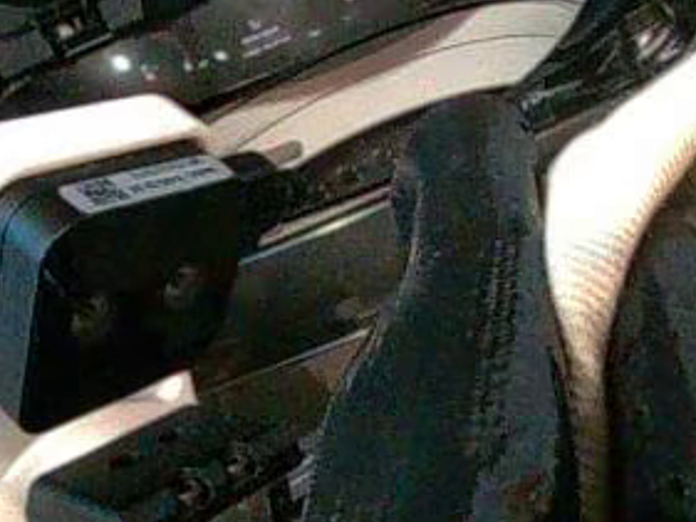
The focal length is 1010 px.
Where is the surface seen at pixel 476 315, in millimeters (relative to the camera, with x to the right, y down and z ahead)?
(9, 4, 67)

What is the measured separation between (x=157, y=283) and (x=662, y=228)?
0.109 metres

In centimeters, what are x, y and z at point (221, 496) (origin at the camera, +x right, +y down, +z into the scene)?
(-1.9, 3.7, 17.0)

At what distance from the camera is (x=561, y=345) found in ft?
0.225

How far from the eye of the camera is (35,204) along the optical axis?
154mm

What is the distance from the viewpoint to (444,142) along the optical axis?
0.284ft

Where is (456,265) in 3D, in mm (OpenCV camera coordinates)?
(8, 0, 71)

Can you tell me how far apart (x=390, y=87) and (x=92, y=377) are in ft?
1.896

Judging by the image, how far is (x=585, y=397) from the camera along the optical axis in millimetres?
68

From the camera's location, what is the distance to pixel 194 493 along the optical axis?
0.547 feet

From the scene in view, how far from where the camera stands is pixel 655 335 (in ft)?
0.220

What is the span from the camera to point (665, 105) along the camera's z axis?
0.083 metres

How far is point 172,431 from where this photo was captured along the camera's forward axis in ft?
0.595

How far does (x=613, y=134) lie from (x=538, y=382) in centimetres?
2.8

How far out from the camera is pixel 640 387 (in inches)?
2.56
